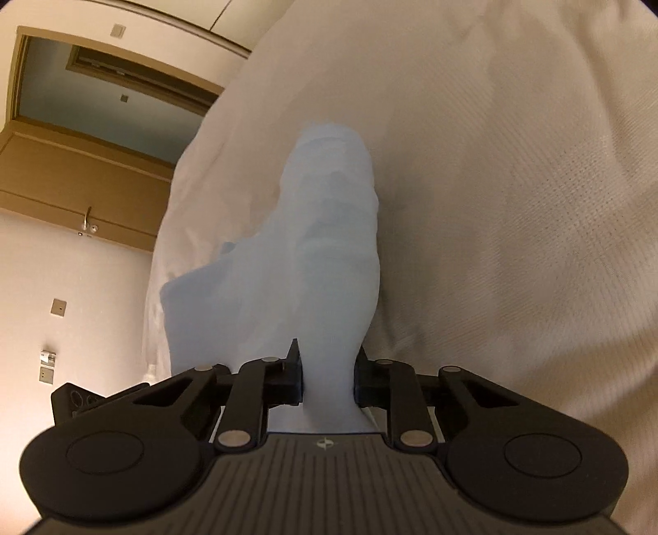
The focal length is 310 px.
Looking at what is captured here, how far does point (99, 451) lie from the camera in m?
0.042

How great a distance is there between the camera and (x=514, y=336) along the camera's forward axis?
124mm

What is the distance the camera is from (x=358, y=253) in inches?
4.94

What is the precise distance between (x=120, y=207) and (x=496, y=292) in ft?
6.941

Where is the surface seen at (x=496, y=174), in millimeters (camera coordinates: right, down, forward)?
(92, -59, 144)

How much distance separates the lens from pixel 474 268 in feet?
0.483

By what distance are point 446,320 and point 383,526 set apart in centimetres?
13.3

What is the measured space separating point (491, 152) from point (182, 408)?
187 millimetres

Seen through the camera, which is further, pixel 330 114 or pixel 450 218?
pixel 330 114

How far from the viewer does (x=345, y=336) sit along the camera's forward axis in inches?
4.46

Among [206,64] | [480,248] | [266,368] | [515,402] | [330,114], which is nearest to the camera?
[515,402]

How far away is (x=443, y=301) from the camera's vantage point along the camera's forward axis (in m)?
0.160

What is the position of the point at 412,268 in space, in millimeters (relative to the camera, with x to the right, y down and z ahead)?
(49, -7, 180)

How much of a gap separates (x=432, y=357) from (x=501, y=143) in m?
0.129

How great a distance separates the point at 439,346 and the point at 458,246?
56 millimetres

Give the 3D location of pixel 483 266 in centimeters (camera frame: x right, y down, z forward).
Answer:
(7.9, -0.8, 14.4)

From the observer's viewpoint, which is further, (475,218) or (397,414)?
(475,218)

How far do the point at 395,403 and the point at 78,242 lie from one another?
6.687 feet

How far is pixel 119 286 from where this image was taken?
4.863 ft

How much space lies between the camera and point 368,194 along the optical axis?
0.137 meters

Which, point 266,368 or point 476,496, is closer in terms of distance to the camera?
point 476,496

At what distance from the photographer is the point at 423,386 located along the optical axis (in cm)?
8.9

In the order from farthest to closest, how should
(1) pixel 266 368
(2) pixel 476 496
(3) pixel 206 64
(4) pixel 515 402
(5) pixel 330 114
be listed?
(3) pixel 206 64 → (5) pixel 330 114 → (1) pixel 266 368 → (4) pixel 515 402 → (2) pixel 476 496
